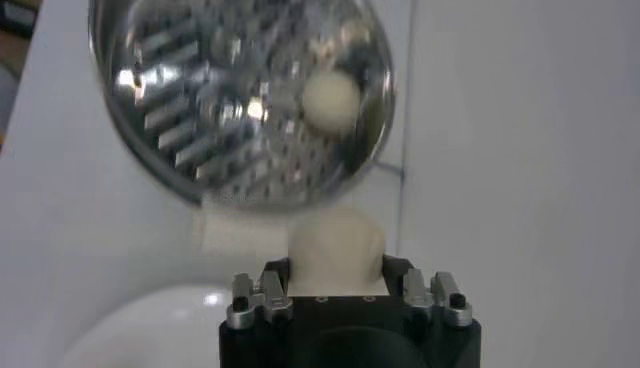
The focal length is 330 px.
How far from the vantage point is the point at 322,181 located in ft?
1.311

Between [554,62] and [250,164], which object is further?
[554,62]

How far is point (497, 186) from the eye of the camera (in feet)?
2.050

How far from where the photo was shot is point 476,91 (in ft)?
2.114

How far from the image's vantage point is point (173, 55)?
341mm

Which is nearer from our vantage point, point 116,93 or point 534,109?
point 116,93

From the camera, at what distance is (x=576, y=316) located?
627 millimetres

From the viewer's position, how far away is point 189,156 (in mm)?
336

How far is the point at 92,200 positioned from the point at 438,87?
60.7cm

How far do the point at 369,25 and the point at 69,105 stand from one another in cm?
39.4

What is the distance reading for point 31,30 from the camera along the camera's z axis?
1004 millimetres

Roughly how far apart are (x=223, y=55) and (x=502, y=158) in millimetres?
527

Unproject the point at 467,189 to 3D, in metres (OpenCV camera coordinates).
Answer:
(0.272, -0.001, 0.617)

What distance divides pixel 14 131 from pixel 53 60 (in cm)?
10.3

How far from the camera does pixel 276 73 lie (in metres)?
0.389

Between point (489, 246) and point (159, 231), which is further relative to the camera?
point (489, 246)

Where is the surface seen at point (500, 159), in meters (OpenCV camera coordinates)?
(0.338, -0.058, 0.622)

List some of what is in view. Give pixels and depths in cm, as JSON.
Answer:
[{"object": "steamer", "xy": [159, 120], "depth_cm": 32.7}]
